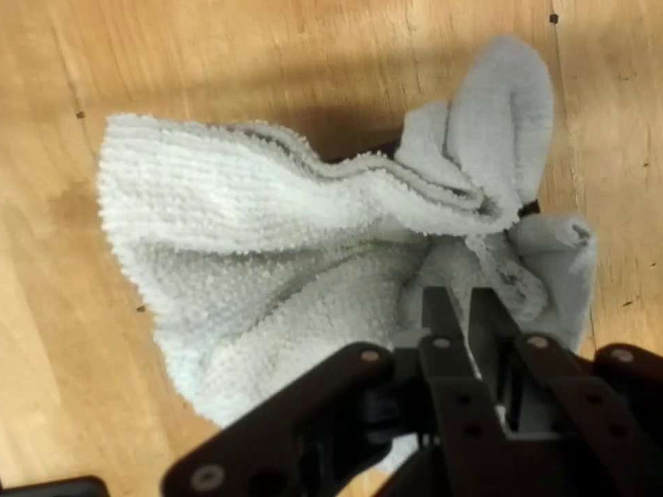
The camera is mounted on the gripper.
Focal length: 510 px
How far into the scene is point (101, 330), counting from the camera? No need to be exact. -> About 375 mm
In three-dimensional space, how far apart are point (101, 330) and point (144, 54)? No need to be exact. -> About 192 mm
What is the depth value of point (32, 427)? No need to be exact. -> About 399 mm
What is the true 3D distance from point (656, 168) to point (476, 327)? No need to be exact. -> About 228 mm
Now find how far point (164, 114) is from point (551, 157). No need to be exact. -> About 249 mm
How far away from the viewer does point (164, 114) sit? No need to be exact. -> About 336 mm
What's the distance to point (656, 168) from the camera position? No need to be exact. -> About 305 mm
